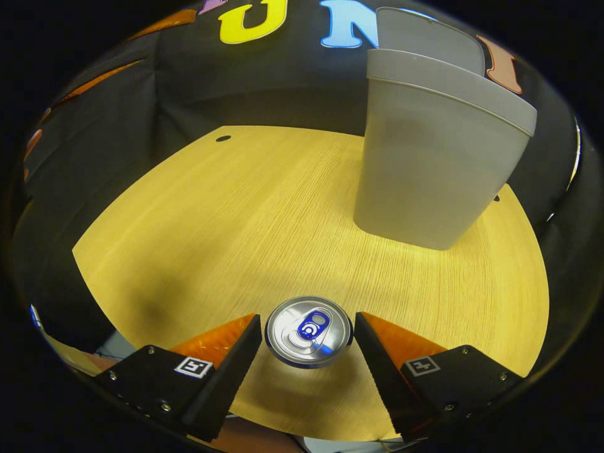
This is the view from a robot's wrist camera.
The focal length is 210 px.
1. Is the point at (235,192) less than 70 centimeters away from where the picture was taken? Return a boolean.
True
2. Would the point at (365,218) be more than 20 centimeters from the camera in this shot? Return a boolean.
True
3. camera-to-point at (143,284) minus camera-to-point at (457,191)? Measure in cm.
It's 5.9 centimeters farther away.
4. If I'm looking through this camera, how far away is the point at (298,240)? Measure in cm.
28.1 centimeters or so.
5. What's the range from the camera to the point at (467,284)? Measure in cm.
I'd say 21.0 centimeters.
6. For this image, determine the depth of the point at (464,228). Measure in cm.
Around 20.8 centimeters.
